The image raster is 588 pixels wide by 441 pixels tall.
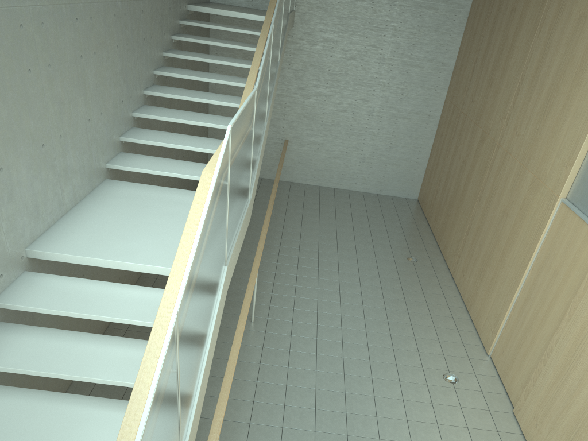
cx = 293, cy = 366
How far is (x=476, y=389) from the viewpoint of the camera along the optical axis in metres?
5.67

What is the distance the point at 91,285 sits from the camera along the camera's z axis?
12.3 feet

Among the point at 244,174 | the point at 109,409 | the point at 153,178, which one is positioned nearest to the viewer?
the point at 109,409

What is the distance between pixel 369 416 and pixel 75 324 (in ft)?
10.2

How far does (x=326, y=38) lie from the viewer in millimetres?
9163

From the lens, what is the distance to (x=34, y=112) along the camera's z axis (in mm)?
3652

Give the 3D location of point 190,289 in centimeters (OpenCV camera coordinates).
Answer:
(-54, -40, 254)

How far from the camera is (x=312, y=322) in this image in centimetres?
638

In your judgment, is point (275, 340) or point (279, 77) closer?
point (275, 340)

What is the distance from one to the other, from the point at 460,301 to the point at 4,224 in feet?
19.6

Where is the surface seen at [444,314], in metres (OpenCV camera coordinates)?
(2.14, -0.73, 6.95)

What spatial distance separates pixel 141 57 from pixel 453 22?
6269mm

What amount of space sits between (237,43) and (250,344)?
4606 mm

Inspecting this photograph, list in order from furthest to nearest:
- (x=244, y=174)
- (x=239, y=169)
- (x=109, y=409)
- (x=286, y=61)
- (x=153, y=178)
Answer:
(x=286, y=61) → (x=153, y=178) → (x=244, y=174) → (x=239, y=169) → (x=109, y=409)

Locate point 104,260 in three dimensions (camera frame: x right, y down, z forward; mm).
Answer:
(-1469, -824, 3787)

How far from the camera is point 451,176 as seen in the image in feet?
28.4

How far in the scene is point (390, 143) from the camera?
1023 centimetres

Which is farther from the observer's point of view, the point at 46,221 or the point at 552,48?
the point at 552,48

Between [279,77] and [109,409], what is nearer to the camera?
[109,409]

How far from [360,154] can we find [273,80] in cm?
455

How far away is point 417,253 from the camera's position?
8551mm

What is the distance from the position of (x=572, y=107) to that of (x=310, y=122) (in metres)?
6.14

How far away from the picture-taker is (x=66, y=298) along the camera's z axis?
3563 millimetres
